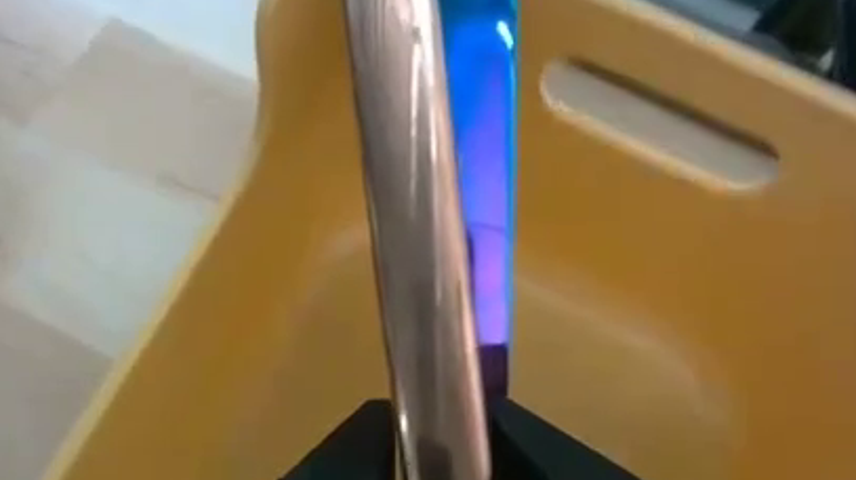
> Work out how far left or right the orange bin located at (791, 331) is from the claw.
Right: 8 centimeters
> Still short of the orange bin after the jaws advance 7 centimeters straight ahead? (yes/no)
No
